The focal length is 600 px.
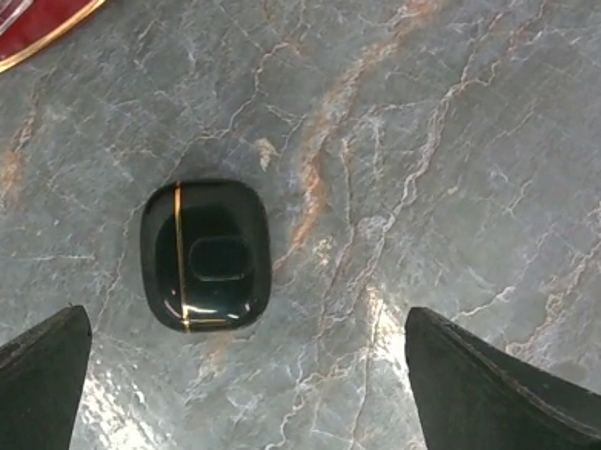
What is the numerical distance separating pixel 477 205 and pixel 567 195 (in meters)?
0.03

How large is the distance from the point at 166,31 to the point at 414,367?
14.9cm

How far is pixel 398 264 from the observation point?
22.5cm

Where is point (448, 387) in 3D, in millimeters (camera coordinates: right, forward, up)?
(28, 117, -31)

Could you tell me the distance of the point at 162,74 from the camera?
217 millimetres

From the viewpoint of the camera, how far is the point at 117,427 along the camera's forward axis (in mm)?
221

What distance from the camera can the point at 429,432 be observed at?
0.13 metres

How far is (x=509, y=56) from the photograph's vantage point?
0.738 feet

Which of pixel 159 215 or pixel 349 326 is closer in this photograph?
pixel 159 215

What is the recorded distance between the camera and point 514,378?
99 millimetres

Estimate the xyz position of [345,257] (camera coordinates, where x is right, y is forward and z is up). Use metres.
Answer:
(0.016, 0.224, -0.012)

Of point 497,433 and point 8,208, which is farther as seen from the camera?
point 8,208

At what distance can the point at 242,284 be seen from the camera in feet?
0.66

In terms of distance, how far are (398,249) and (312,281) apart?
3.4 centimetres

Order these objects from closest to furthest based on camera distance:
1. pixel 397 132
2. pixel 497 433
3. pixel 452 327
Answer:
pixel 497 433 → pixel 452 327 → pixel 397 132

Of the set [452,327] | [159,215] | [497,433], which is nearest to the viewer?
[497,433]

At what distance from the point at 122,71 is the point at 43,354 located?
133mm

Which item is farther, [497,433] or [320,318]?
[320,318]

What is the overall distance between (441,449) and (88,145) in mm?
161

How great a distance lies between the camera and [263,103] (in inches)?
8.66

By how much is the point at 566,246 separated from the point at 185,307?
0.14 meters

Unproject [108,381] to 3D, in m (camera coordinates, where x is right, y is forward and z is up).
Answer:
(-0.072, 0.220, -0.059)

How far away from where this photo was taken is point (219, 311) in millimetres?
200
